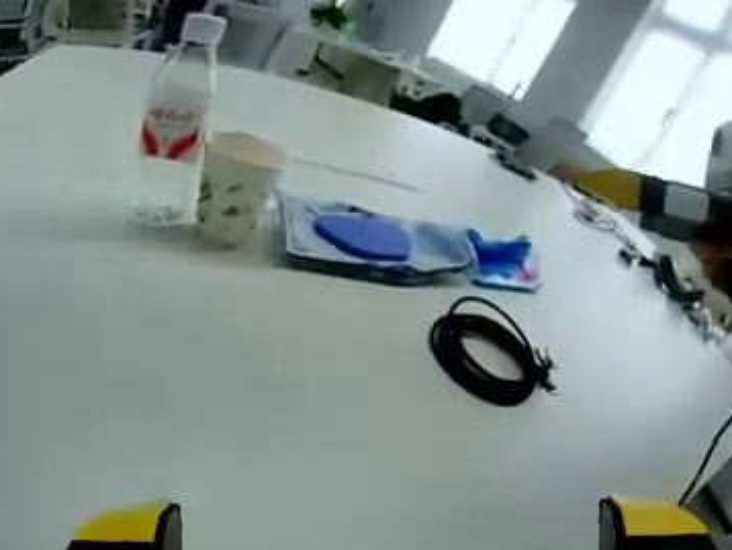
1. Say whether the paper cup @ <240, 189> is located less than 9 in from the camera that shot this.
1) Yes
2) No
2
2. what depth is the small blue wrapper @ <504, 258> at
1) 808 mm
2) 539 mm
2
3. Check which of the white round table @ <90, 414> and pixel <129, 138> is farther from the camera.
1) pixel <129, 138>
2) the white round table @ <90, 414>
1
